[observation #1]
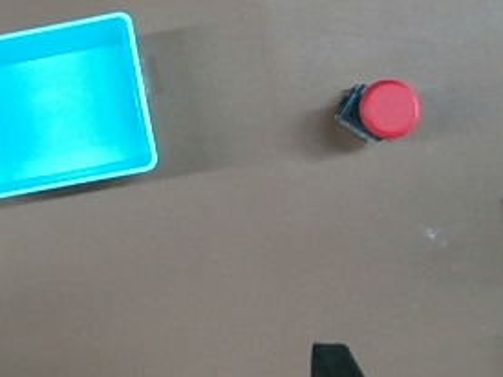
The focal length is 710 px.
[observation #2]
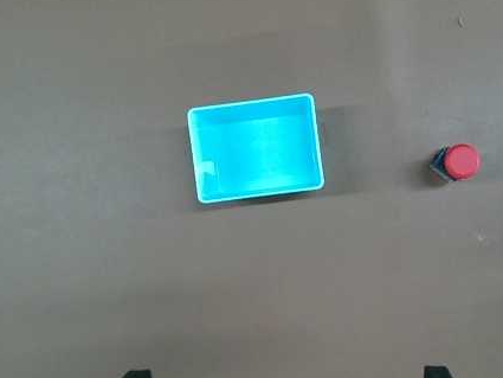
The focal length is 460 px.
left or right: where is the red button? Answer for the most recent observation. right
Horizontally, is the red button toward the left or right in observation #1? right
